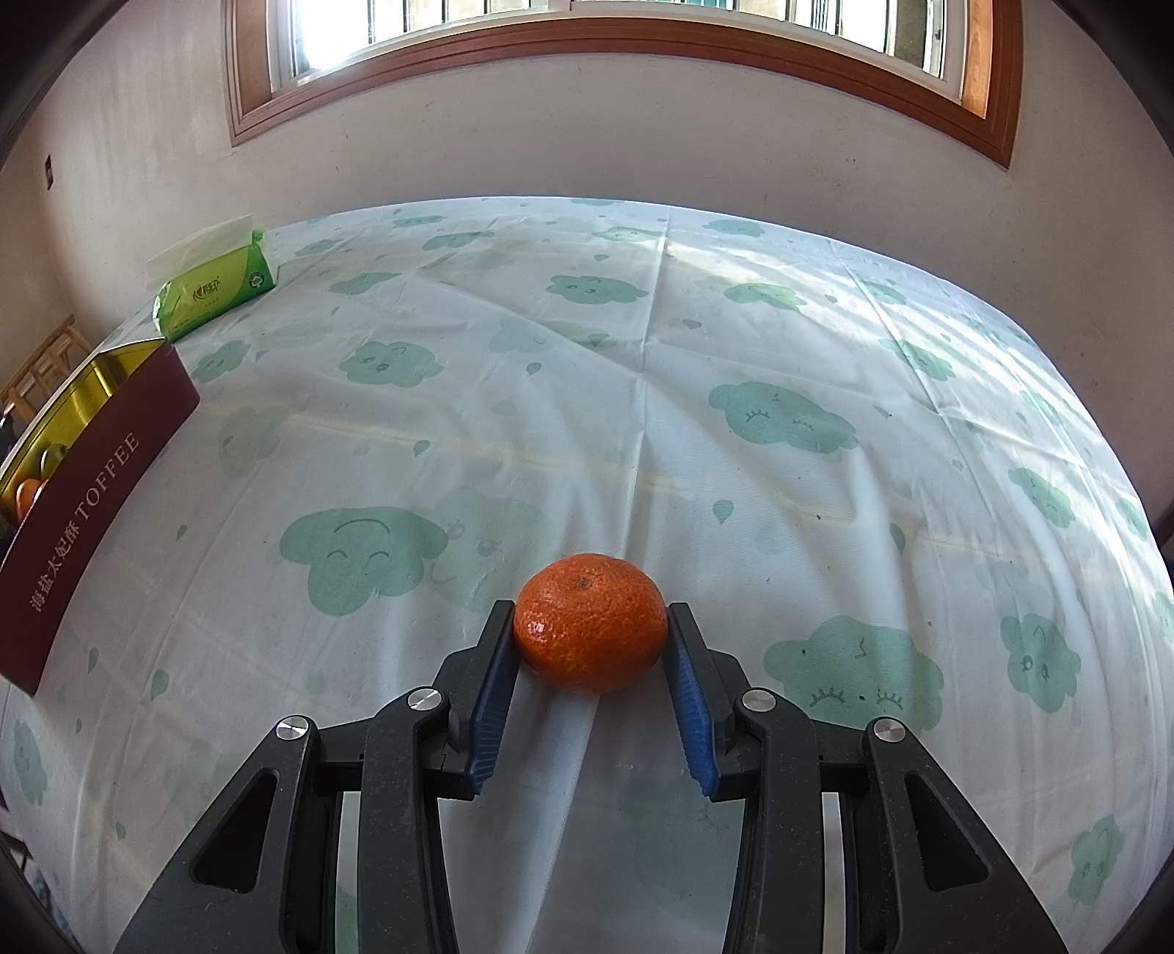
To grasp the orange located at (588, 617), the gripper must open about 3.7 cm.
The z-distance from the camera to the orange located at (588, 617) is 10.0 cm.
